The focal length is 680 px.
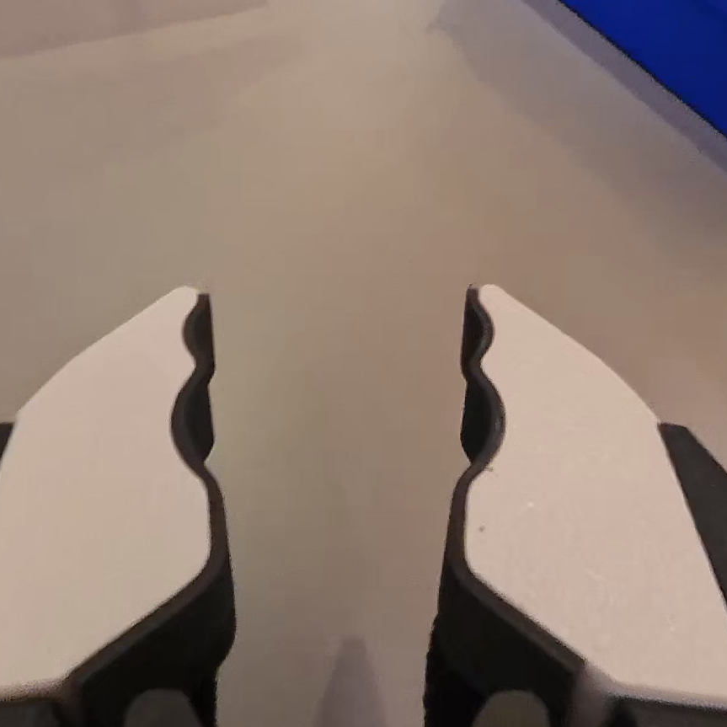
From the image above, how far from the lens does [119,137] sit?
0.914ft

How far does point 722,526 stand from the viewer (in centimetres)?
7.8

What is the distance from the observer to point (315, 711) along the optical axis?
0.19 m

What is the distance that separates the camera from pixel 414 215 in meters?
0.30

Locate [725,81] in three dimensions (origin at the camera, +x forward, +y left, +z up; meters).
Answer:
(0.396, -0.209, 0.165)

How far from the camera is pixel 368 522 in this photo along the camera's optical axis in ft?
0.74

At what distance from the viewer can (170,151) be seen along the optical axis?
0.928 ft

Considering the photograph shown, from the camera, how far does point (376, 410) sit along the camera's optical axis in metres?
0.25

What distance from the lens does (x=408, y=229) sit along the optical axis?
0.30 metres

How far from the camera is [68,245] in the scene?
24.5cm
